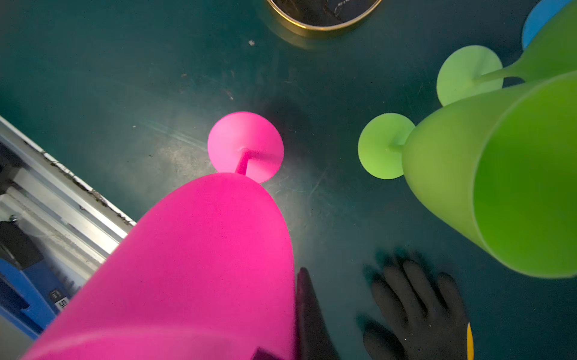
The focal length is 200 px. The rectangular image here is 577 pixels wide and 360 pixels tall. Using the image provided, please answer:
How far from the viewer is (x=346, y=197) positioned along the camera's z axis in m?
0.259

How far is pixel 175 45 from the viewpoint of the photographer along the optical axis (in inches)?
9.40

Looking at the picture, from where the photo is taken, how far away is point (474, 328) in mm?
279

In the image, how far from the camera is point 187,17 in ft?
0.769

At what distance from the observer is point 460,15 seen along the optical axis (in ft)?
0.754

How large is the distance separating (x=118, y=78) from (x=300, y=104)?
223 mm

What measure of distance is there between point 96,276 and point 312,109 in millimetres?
226

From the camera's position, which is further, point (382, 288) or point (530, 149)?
point (382, 288)

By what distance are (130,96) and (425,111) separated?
359mm

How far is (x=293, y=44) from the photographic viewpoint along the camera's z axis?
0.236m

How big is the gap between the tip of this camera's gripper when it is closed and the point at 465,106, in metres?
0.119

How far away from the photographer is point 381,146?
0.248 metres

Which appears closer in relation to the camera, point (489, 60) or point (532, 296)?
point (489, 60)

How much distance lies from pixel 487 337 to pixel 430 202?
0.322 m

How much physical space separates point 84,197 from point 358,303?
0.392 meters

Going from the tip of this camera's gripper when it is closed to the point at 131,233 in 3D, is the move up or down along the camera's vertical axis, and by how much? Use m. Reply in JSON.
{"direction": "up", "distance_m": 0.030}

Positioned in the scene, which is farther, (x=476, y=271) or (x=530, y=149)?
(x=476, y=271)

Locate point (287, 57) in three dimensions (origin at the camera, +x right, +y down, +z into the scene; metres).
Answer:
(-0.004, -0.119, 0.238)

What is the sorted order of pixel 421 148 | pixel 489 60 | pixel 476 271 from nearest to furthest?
pixel 421 148 < pixel 489 60 < pixel 476 271

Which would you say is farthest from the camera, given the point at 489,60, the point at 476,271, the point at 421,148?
the point at 476,271

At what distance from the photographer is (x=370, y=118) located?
0.246m

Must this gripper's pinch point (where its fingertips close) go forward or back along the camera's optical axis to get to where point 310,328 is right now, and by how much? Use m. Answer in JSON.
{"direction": "back", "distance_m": 0.032}

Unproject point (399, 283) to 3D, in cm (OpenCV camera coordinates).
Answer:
(13.6, 13.9, 25.4)

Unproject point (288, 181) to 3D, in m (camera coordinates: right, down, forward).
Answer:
(-0.002, 0.019, 0.258)

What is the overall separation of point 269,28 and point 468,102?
21.0cm

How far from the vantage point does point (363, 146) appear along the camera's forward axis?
24.9 cm

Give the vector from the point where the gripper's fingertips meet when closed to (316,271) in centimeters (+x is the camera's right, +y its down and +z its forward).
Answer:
(3.7, 8.4, 17.9)
